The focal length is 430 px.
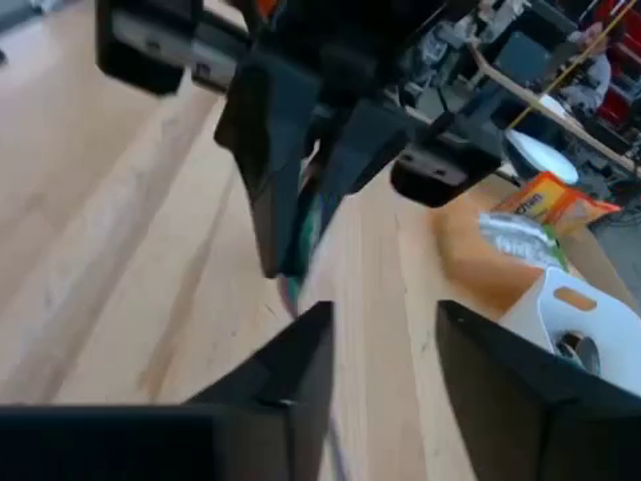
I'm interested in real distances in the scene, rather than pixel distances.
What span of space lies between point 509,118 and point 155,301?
2.446m

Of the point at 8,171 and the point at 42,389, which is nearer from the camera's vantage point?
the point at 42,389

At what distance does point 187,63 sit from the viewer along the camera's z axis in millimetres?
180

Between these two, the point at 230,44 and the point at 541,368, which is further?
the point at 230,44

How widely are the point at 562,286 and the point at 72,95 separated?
0.506m

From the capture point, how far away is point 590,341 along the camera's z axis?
18.02 inches

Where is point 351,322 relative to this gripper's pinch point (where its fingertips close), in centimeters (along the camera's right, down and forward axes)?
(1.1, 5.0, 25.2)

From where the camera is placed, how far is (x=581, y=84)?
2460 mm

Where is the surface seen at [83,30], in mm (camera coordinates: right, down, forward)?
(-249, -222, 465)

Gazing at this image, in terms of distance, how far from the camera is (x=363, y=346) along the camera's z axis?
34.9 cm

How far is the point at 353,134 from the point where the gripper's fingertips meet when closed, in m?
0.089

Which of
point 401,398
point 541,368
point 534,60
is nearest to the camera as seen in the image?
point 541,368

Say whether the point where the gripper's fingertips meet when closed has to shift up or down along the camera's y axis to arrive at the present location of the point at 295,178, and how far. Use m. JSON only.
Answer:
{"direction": "up", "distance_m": 0.042}

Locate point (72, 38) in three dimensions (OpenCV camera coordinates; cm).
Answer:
(-25.0, -20.4, 44.7)

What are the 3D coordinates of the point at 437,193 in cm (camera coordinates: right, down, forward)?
(6.5, -2.6, 23.7)

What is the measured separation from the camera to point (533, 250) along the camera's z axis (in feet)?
1.573

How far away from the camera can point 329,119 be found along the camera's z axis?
0.627ft

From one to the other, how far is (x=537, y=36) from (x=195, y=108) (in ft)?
6.656

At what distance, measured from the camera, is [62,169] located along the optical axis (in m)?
0.328

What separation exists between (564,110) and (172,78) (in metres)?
2.552

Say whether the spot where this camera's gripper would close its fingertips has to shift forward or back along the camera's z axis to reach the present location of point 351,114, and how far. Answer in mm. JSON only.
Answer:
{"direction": "forward", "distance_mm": 64}

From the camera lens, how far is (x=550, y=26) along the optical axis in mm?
1908

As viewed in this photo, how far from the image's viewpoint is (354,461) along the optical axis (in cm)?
27.7

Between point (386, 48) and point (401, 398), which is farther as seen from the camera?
point (401, 398)

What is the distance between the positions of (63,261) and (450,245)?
372 millimetres

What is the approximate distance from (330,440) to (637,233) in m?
4.622

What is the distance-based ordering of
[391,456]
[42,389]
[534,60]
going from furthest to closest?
[534,60] > [391,456] > [42,389]
